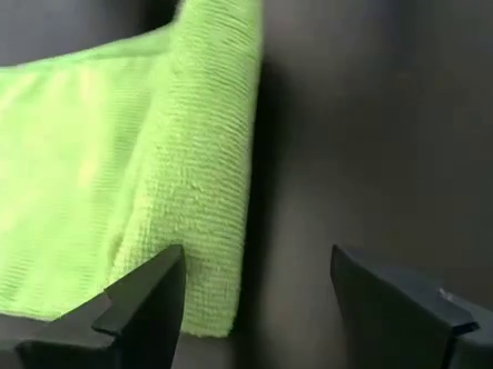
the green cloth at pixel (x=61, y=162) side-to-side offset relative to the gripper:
left: 9.3 centimeters
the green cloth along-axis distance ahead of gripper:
8.1 centimeters
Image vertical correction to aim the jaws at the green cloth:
up
